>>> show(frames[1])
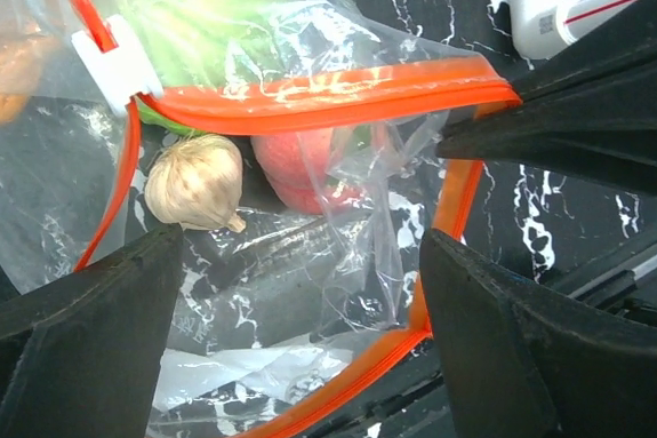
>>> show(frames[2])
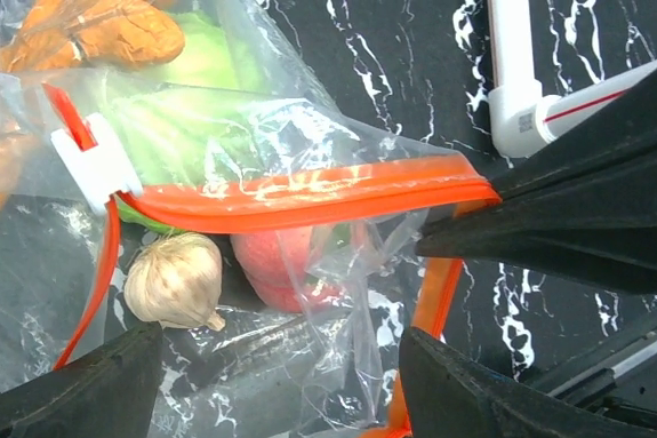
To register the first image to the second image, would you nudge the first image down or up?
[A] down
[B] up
[A] down
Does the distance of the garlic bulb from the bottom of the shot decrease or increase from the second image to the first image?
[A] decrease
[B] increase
[B] increase
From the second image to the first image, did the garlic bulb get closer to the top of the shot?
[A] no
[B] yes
[B] yes
